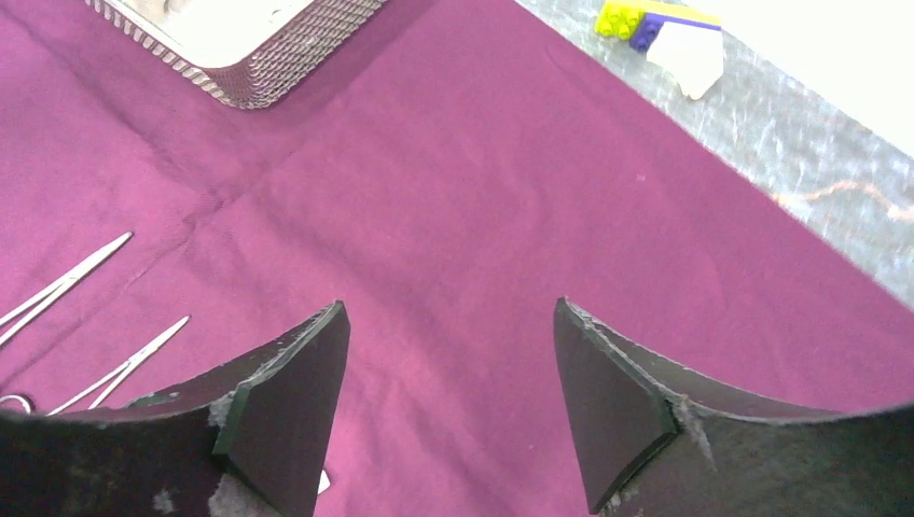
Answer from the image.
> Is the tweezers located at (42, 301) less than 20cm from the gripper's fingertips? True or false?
False
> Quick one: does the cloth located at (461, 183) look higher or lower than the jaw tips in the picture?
Higher
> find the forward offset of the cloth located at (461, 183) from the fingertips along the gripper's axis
Around 18.2cm
